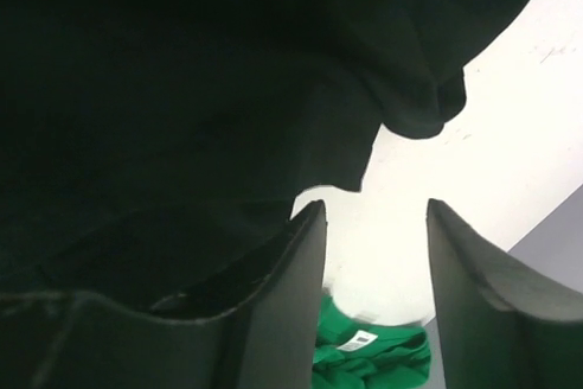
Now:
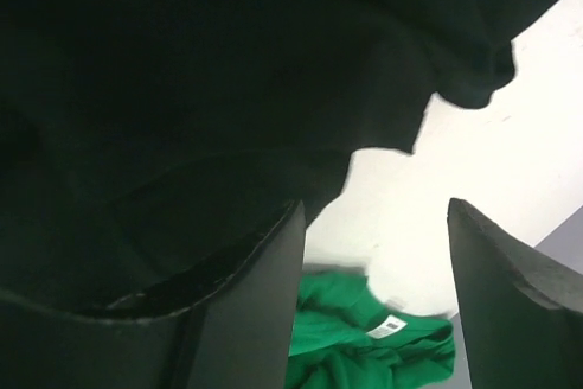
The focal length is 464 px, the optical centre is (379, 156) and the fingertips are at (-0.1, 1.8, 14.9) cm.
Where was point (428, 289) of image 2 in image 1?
[399, 300]
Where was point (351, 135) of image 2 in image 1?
[288, 178]
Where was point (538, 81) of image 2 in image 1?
[496, 99]
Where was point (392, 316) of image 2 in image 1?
[362, 330]
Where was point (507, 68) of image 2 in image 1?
[457, 97]
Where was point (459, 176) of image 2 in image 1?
[419, 194]
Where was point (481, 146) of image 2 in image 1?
[441, 166]
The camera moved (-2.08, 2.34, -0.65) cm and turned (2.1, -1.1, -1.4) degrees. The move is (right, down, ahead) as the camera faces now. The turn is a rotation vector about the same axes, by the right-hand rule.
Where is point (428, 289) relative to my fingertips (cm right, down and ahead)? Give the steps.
Same point in image 1: (399, 300)
Lens distortion: small
Without the rotation = (399, 300) rotated by (-2.1, 1.1, 1.4) degrees = (404, 320)
Shift in y = 320 - 289 = 31 px
Pixels from centre = 320 - 156 = 164 px
Depth = (focal length · move down - pixels from centre · move ahead) / shift = (464 · 2.34 - 164 · (-0.65)) / 31 = (1085.76 - (-106.6)) / 31 = 1192.36 / 31 = 38.5 cm
Right of the camera = (x - centre x) · depth / focal length = (428 - 379) · 38.5 / 464 = 4.1 cm
Down from the camera = (y - centre y) · depth / focal length = (289 - 156) · 38.5 / 464 = 11.0 cm
From the fingertips = (right, down, depth) - fingertips = (4.1, 11.0, 38.5) - (-0.1, 1.8, 14.9) = (4.2, 9.2, 23.6) cm
Between the fingers? no
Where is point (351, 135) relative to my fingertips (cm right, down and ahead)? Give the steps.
Same point in image 1: (288, 178)
Lens distortion: small
Without the rotation = (288, 178) rotated by (-2.1, 1.1, 1.4) degrees = (296, 193)
Shift in y = 193 - 135 = 58 px
Pixels from centre = 193 - 156 = 37 px
Depth = (focal length · move down - pixels from centre · move ahead) / shift = (464 · 2.34 - 37 · (-0.65)) / 58 = (1085.76 - (-24.05)) / 58 = 1109.81 / 58 = 19.1 cm
Right of the camera = (x - centre x) · depth / focal length = (351 - 379) · 19.1 / 464 = -1.2 cm
Down from the camera = (y - centre y) · depth / focal length = (135 - 156) · 19.1 / 464 = -0.9 cm
From the fingertips = (right, down, depth) - fingertips = (-1.2, -0.9, 19.1) - (-0.1, 1.8, 14.9) = (-1.1, -2.7, 4.2) cm
Between the fingers? no
